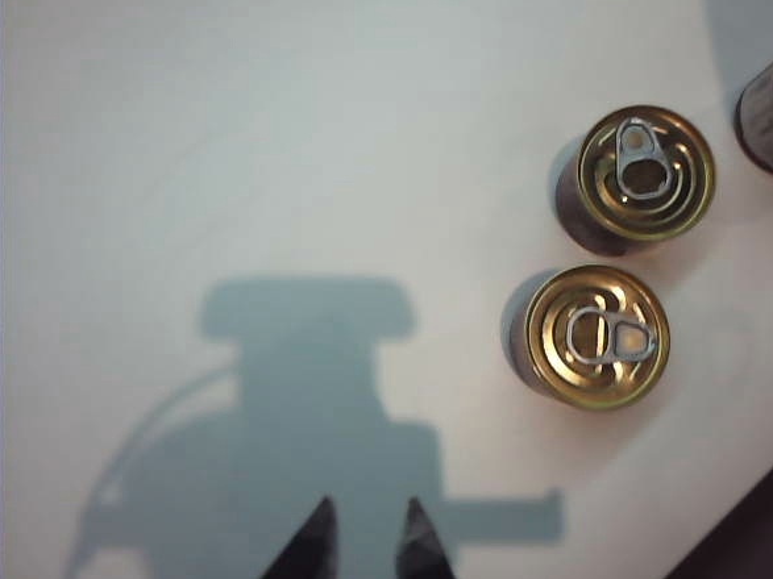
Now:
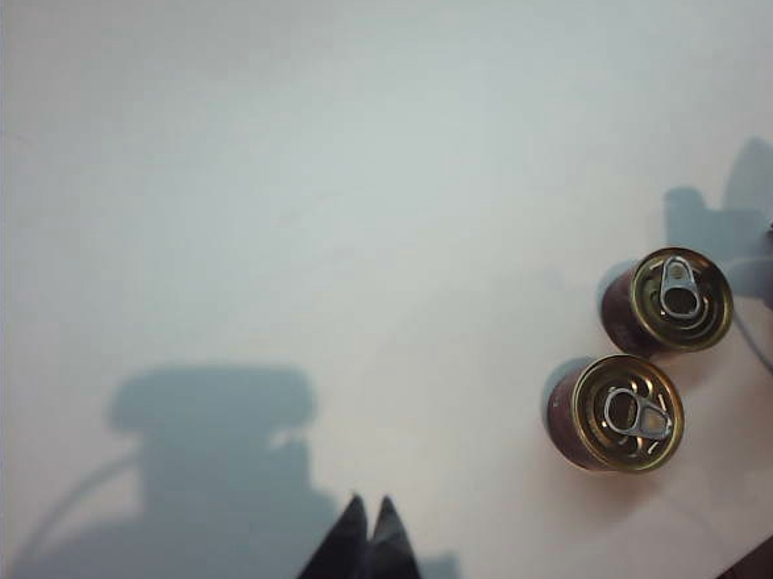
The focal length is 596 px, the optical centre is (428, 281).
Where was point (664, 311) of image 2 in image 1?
[625, 195]
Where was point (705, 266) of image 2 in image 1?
[670, 122]
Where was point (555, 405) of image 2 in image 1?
[513, 341]
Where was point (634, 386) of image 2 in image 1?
[600, 301]
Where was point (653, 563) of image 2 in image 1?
[669, 492]
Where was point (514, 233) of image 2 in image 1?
[430, 137]
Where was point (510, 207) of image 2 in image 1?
[419, 105]
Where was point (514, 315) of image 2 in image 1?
[449, 240]
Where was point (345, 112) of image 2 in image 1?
[188, 37]
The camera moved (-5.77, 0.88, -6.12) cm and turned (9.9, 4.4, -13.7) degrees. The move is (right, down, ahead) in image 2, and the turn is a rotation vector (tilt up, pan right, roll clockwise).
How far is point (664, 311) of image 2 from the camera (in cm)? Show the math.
Match in image 1: (625, 195)
Lens distortion: small
With the camera's turn undone = (625, 195) rotated by (-9.9, -4.4, 13.7) degrees = (577, 341)
Shift in x = 577 − 664 = -87 px
Pixels from centre = 577 − 428 = 149 px
Depth = (focal length × move right − pixels from centre × move ahead) ÷ shift = (596 × (-5.77) − 149 × (-6.12)) ÷ (-87) = (-3438.92 − (-911.88)) ÷ (-87) = -2527.04 ÷ (-87) = 29.0 cm
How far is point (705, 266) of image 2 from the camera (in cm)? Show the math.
Match in image 1: (670, 122)
Lens distortion: small
With the camera's turn undone = (670, 122) rotated by (-9.9, -4.4, 13.7) degrees = (631, 283)
Shift in x = 631 − 705 = -74 px
Pixels from centre = 631 − 428 = 203 px
Depth = (focal length × move right − pixels from centre × move ahead) ÷ shift = (596 × (-5.77) − 203 × (-6.12)) ÷ (-74) = (-3438.92 − (-1242.36)) ÷ (-74) = -2196.56 ÷ (-74) = 29.7 cm
